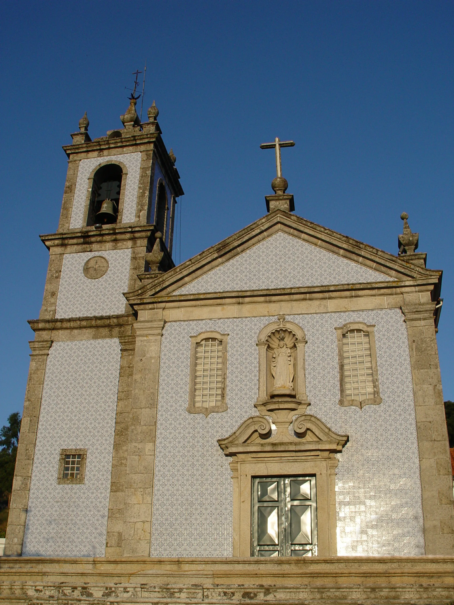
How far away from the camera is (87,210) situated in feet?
55.7

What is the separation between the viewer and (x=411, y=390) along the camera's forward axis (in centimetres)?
1217

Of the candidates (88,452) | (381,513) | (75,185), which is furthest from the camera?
(75,185)

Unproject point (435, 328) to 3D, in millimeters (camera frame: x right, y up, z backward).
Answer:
(4184, -519, -13297)

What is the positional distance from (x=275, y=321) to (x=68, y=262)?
225 inches

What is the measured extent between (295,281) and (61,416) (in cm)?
566

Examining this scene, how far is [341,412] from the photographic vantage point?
1220cm

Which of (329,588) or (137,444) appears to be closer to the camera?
(329,588)

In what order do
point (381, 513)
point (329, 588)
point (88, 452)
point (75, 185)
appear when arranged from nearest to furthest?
point (329, 588) < point (381, 513) < point (88, 452) < point (75, 185)

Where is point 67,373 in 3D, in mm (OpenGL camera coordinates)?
(-3466, -1539, -14430)

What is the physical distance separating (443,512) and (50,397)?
818cm

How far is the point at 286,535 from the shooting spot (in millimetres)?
11570

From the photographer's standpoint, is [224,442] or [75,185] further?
[75,185]

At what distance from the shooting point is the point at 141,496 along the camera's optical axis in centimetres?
1228

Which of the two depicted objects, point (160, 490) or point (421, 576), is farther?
point (160, 490)

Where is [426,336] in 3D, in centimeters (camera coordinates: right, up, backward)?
(376, -64, -1252)

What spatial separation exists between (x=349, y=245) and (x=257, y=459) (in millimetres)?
4734

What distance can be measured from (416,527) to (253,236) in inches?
260

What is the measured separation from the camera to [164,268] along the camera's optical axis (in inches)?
670

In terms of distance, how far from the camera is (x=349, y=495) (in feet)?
38.0

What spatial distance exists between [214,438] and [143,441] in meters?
1.39

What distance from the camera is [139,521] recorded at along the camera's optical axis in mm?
12086

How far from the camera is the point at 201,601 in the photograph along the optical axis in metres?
6.77
